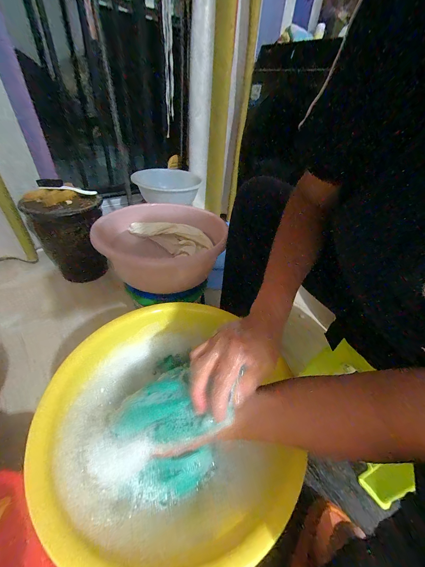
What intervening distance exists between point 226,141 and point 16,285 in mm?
1165

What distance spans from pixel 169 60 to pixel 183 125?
0.260m

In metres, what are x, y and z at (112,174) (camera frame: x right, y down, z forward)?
(-0.541, -0.591, 1.190)

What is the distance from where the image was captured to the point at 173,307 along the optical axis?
44.2 cm

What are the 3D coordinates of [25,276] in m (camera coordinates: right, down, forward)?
(-0.791, -0.029, 0.928)

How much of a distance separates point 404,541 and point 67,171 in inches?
58.09

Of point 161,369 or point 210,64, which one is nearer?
point 161,369

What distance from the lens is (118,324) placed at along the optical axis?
0.398 metres

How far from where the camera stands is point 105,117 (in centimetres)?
89.9

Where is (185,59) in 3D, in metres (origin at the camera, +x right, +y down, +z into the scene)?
(-0.125, -1.036, 1.015)

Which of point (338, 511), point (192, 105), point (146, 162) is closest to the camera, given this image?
point (338, 511)

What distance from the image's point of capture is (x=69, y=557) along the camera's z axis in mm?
186

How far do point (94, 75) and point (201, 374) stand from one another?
42.77 inches

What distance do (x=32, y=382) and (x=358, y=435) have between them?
2.474 feet

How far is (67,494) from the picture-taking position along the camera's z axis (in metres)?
0.224

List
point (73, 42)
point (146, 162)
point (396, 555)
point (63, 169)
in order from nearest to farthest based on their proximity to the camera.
1. point (396, 555)
2. point (73, 42)
3. point (63, 169)
4. point (146, 162)

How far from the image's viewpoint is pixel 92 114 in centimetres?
85.8

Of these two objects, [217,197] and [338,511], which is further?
[217,197]

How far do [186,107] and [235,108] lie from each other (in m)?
0.277

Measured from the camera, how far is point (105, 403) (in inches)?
12.67

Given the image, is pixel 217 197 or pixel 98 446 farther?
pixel 217 197

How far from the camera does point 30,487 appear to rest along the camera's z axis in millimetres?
216

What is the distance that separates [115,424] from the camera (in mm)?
274
